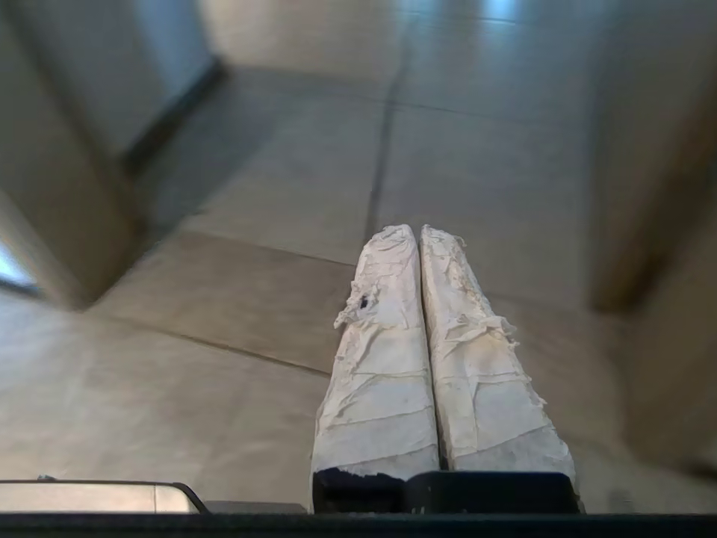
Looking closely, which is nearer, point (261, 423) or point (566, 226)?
point (261, 423)

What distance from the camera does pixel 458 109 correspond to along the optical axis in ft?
4.496

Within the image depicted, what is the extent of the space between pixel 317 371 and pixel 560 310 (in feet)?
1.567

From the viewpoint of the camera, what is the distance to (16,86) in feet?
2.476

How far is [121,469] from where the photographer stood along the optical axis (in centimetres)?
76.0

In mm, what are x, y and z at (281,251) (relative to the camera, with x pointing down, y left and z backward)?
(-38, 165, -1039)

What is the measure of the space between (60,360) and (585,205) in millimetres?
1135

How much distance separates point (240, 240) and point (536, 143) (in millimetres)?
799

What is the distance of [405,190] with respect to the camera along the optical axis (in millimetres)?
1153

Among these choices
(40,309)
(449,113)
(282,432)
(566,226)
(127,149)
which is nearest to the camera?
(282,432)

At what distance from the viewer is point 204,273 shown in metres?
1.006

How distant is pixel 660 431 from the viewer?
691mm

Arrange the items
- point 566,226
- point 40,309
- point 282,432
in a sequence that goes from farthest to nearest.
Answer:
point 566,226 → point 40,309 → point 282,432

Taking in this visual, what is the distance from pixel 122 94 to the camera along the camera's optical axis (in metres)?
1.180

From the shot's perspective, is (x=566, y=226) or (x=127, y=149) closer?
(x=566, y=226)

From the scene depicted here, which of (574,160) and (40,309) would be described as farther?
(574,160)

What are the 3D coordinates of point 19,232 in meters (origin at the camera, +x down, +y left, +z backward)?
(-0.061, 0.567, -0.817)

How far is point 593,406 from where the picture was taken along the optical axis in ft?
2.608

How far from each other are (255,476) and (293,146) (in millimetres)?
838

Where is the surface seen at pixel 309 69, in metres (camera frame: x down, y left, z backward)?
(-0.634, 0.156, -1.541)

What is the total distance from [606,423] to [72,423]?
880 millimetres

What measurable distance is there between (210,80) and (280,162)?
0.496 meters

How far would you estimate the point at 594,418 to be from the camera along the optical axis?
0.781 m
